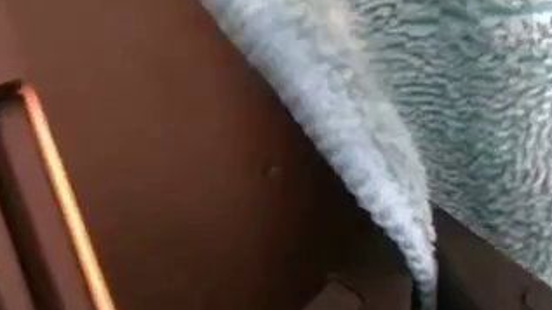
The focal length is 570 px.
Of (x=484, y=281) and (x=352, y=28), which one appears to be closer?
(x=484, y=281)

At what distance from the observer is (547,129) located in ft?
0.348

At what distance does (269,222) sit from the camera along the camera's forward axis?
4.92 inches

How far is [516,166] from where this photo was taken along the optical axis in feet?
0.354

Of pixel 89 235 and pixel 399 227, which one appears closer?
pixel 399 227

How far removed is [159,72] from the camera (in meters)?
0.126

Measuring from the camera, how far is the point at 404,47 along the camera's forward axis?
0.109 meters

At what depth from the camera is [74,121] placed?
12.8 cm

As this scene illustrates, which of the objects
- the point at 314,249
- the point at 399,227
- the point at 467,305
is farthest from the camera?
the point at 314,249

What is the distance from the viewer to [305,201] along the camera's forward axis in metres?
0.124

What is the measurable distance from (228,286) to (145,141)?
0.036 m

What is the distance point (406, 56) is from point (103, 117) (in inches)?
2.60

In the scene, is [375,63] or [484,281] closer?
[484,281]

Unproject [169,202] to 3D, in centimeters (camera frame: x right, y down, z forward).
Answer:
(-2.2, 1.0, 12.7)

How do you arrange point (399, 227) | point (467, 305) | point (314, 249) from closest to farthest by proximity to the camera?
1. point (467, 305)
2. point (399, 227)
3. point (314, 249)

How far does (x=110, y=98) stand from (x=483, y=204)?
82mm

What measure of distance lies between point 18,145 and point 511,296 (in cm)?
10.6

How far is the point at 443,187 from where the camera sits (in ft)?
0.368

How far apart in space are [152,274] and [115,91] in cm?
4.0

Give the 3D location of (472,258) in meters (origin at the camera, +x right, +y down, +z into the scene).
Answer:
(0.028, 0.015, 0.078)

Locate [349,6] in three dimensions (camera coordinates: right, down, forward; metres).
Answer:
(0.014, -0.029, 0.108)

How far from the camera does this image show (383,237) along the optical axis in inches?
3.50

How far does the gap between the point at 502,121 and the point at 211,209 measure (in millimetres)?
64
